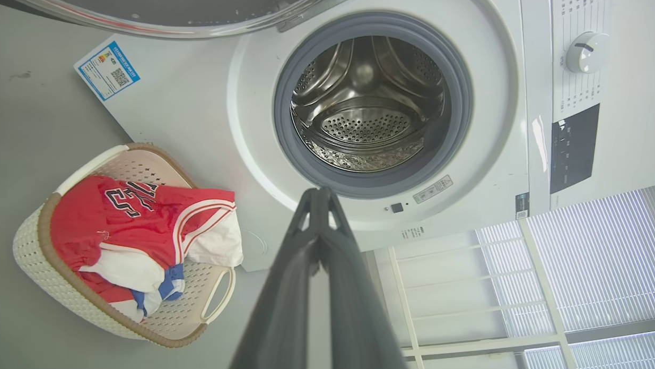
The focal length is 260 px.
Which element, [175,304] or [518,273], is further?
[518,273]

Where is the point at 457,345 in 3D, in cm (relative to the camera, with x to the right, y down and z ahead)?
(91.7, 113.9, 181.8)

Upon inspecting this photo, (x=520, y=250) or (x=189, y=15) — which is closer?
(x=189, y=15)

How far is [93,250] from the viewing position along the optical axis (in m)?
0.339

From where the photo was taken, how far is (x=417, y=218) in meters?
0.560

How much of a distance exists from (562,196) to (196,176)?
744 millimetres

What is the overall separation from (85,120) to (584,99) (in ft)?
2.892

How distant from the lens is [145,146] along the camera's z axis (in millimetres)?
416

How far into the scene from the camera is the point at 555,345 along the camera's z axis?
161.3 cm

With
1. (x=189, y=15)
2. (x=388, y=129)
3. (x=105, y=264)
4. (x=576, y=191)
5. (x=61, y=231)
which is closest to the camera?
(x=189, y=15)

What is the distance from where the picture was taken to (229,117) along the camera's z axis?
46.8 cm

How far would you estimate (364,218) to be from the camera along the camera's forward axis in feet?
1.935

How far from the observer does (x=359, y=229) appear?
589 millimetres

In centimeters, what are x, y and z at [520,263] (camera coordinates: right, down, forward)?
(130.8, 53.9, 173.1)

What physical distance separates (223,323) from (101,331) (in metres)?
0.278

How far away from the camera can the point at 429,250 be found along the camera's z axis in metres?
1.917

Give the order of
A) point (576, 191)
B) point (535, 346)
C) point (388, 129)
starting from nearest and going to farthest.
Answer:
1. point (576, 191)
2. point (388, 129)
3. point (535, 346)

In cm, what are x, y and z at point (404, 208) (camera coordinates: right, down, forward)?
(16.7, 5.2, 56.3)

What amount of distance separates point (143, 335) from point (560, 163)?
0.716 m

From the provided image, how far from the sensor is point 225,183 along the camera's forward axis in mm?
555

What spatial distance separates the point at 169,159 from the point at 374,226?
428mm

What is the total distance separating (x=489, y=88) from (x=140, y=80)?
1.941ft

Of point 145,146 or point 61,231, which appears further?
point 145,146
